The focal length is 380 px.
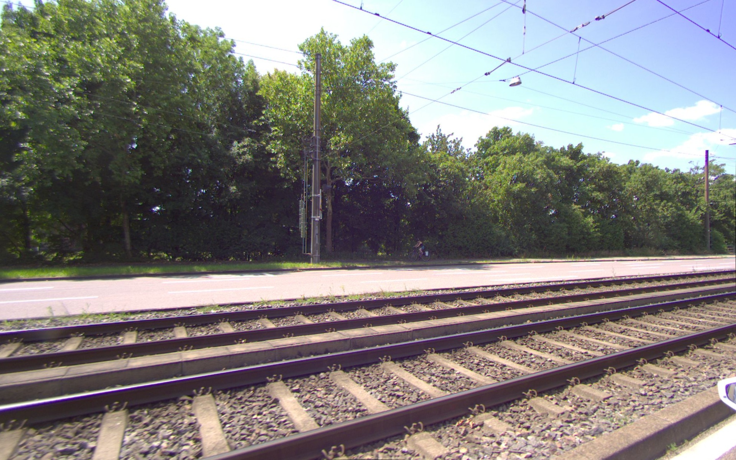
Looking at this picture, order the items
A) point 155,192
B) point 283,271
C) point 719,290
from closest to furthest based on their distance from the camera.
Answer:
point 719,290
point 283,271
point 155,192

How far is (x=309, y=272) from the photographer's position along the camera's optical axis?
1570cm

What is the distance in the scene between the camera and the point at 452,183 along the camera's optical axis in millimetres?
33590

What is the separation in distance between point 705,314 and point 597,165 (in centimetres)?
3649

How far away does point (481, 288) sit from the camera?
9687 millimetres

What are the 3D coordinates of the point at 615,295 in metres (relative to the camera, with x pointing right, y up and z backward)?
(5.38, -1.33, -8.32)

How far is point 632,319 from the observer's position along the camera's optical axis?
6798mm

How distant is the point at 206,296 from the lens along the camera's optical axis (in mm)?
8786

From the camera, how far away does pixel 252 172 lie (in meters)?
28.2

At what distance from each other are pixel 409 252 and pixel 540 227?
50.2ft

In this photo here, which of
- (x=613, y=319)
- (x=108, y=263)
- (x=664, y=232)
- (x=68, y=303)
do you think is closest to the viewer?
(x=613, y=319)

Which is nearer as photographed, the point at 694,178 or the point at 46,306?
the point at 46,306

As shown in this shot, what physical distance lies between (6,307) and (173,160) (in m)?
15.0

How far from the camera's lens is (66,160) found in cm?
1728

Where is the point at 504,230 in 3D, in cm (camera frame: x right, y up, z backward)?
(1200, 21, -3384)

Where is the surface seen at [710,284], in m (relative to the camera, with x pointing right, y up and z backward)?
(9.75, -1.42, -10.84)

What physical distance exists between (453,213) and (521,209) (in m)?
8.93

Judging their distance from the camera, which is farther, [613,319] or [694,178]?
[694,178]

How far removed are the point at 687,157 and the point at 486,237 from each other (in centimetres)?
3853

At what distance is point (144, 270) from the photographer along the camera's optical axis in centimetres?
1614

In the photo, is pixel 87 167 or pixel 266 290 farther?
pixel 87 167

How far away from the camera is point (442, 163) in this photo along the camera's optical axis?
29.9m

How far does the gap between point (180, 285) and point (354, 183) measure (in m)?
22.2
